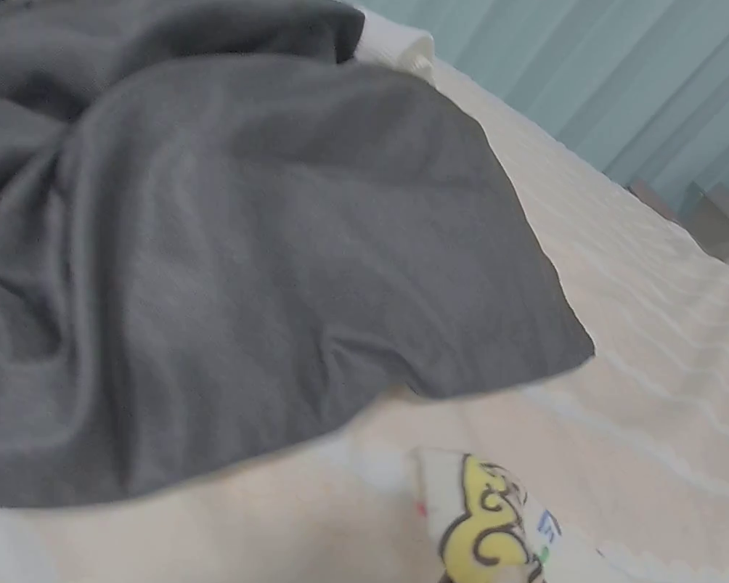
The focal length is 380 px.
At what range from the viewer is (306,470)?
109mm

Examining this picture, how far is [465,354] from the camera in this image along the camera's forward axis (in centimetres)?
14.7

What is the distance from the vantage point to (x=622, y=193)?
781 millimetres

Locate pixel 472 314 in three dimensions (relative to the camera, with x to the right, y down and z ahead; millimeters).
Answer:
(45, 9, 156)

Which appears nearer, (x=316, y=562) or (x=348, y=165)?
(x=316, y=562)

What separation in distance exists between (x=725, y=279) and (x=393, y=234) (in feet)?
2.359

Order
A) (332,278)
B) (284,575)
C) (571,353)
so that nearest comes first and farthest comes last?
(284,575)
(332,278)
(571,353)

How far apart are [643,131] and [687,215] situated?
0.392 m

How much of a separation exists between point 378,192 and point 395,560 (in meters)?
0.129

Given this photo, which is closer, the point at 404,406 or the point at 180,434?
the point at 180,434

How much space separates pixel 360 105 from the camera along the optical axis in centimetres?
14.7

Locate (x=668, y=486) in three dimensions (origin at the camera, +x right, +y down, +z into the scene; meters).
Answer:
(0.173, 0.113, 0.151)

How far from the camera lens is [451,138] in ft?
0.604

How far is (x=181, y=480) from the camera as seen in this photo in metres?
0.091

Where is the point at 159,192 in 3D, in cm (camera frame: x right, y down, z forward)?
(-5.3, -2.6, 9.6)

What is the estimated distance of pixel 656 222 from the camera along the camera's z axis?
2.393ft

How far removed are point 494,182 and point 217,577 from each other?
0.735ft

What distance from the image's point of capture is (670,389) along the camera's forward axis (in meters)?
0.227

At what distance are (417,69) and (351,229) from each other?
0.714 feet

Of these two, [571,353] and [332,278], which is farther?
[571,353]

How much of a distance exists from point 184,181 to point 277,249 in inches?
1.26

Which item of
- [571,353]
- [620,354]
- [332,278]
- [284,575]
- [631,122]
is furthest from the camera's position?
[631,122]

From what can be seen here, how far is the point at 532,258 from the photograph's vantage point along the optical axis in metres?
0.215
